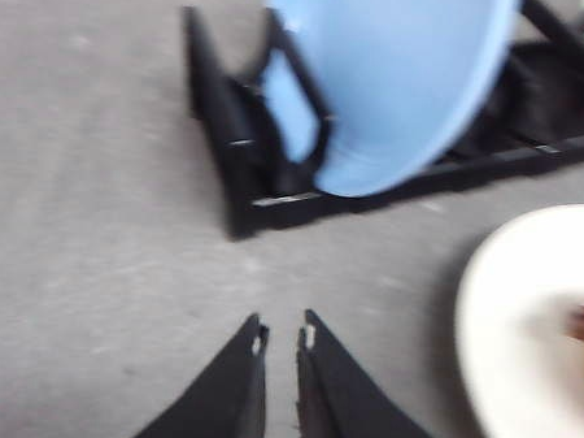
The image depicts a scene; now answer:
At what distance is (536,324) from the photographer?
0.322 m

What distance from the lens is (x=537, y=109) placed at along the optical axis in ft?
1.359

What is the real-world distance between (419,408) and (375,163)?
12.8cm

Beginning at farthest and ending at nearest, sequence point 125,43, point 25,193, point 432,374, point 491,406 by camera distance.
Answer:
point 125,43
point 25,193
point 432,374
point 491,406

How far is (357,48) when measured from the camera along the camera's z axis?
356 millimetres

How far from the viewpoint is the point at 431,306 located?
13.01 inches

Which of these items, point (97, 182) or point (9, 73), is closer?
point (97, 182)

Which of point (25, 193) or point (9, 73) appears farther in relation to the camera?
point (9, 73)

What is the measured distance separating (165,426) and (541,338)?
0.281 m

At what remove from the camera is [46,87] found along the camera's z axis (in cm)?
40.8

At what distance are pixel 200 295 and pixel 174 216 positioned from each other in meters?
0.057

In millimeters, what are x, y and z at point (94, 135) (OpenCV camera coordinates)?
(-130, -55, 384)

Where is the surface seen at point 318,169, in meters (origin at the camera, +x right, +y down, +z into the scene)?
(0.015, -0.028, 0.331)

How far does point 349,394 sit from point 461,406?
228 mm

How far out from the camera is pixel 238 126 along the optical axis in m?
0.291

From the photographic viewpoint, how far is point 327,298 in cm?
32.6

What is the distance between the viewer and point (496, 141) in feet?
1.206

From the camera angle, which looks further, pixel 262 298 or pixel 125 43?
pixel 125 43

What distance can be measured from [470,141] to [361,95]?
7.9 cm

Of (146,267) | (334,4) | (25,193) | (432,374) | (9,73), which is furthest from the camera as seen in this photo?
(9,73)

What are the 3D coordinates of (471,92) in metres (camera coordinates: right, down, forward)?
(0.078, -0.055, 0.255)

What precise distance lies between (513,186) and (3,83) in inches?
13.98

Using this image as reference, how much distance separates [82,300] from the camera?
0.310 m
